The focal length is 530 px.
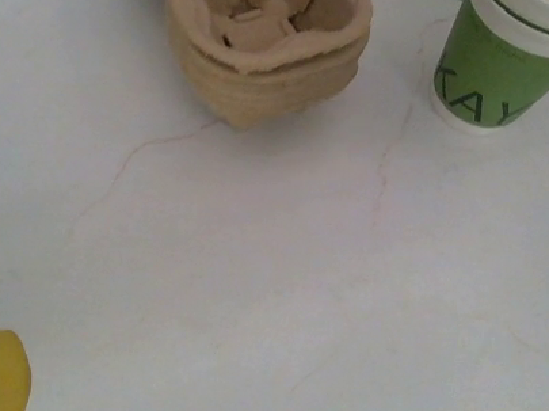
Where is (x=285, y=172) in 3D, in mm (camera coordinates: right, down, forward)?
(7, -21, 337)

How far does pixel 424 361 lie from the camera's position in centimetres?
29.7

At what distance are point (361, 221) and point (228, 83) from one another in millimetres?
120

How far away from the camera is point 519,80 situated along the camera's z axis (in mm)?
301

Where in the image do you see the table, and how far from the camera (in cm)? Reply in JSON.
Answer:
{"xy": [121, 240], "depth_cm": 30.6}

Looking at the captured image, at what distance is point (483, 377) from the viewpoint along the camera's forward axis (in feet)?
0.973

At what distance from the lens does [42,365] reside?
10.81 inches

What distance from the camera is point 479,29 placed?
0.291 metres

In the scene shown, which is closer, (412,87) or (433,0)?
(412,87)

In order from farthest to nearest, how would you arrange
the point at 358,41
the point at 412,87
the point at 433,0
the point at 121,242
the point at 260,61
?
the point at 433,0, the point at 412,87, the point at 121,242, the point at 358,41, the point at 260,61

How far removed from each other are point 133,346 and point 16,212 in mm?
104

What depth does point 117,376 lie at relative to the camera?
0.907 feet

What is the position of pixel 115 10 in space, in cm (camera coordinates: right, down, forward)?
(-11.6, -14.2, 37.8)

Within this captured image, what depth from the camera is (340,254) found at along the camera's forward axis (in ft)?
1.043

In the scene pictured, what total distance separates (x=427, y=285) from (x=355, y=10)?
0.163 meters

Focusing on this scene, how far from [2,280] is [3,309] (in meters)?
0.016

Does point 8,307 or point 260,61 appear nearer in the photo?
point 260,61

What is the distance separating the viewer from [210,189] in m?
0.326
